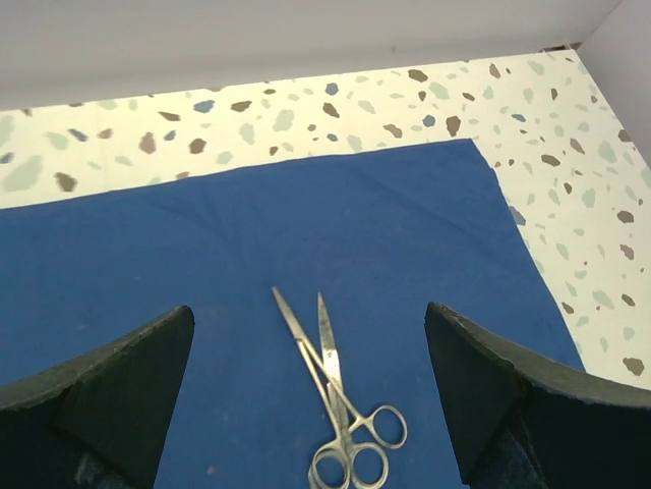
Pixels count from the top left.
Give the depth of the spot at x=255, y=399 relative to the camera.
Options: 15.6 cm | 26.5 cm
-> 26.5 cm
Give the depth of the spot at x=472, y=174 relative to the camera.
Options: 19.0 cm | 72.8 cm | 37.2 cm | 142.8 cm
-> 37.2 cm
Give the depth of the spot at x=279, y=303 relative to the camera.
Options: 19.1 cm | 29.1 cm
-> 29.1 cm
Give the depth of the spot at x=140, y=219 relative to the camera.
Options: 29.7 cm | 13.1 cm | 19.7 cm | 8.7 cm
-> 29.7 cm
Give the depth of the spot at x=423, y=51 relative to the camera.
Options: 21.8 cm | 42.6 cm
-> 42.6 cm
Give the depth of the spot at x=112, y=72 relative to the camera.
Options: 18.6 cm | 60.7 cm | 33.6 cm | 109.7 cm
-> 33.6 cm
Quick one: depth of the spot at x=229, y=456?
Options: 36.1 cm | 25.0 cm
-> 25.0 cm
